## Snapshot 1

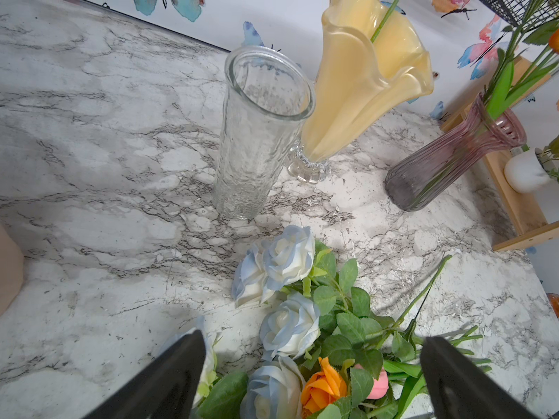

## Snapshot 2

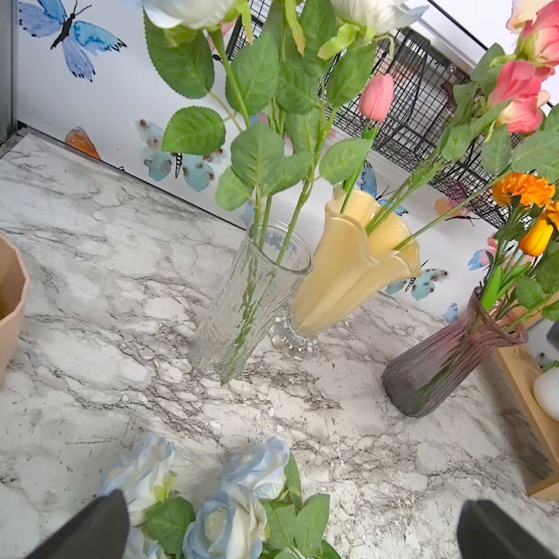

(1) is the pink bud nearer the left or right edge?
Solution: right
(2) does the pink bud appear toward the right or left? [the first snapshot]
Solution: right
